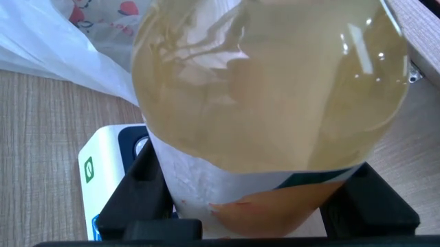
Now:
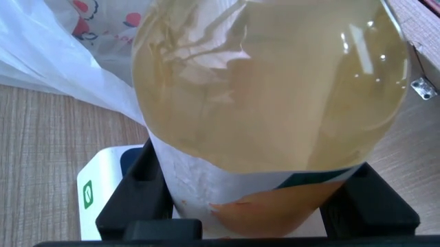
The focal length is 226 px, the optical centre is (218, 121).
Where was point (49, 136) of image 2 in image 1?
[50, 119]
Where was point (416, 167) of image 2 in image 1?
[402, 147]
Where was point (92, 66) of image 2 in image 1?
[89, 49]
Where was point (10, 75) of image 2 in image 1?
[11, 61]
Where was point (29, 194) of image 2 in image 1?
[34, 170]
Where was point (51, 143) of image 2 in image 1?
[52, 125]
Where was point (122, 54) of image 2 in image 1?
[117, 42]
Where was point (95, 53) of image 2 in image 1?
[92, 40]
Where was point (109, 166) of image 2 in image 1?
[108, 142]
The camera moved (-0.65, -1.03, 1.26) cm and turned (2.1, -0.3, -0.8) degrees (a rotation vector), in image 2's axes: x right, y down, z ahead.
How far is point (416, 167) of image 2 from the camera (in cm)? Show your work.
Match in image 1: (402, 147)
Lens distortion: small
With the camera's turn undone = (402, 147) rotated by (-2.1, 0.3, 0.8) degrees = (404, 158)
Shift in x = 404 - 416 = -12 px
Pixels from centre = 404 - 218 = 186 px
Depth = (focal length · move right - pixels from centre · move ahead) / shift = (226 · (-0.65) - 186 · 1.26) / (-12) = (-146.9 - 234.36) / (-12) = -381.26 / (-12) = 31.8 cm
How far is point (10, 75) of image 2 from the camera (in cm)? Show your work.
Match in image 1: (11, 61)
Lens distortion: small
With the camera's turn undone = (11, 61) rotated by (-2.1, 0.3, 0.8) degrees = (16, 67)
Shift in y = 67 - 75 = -8 px, too small to triangulate
Estimated depth ≈ 19.0 cm
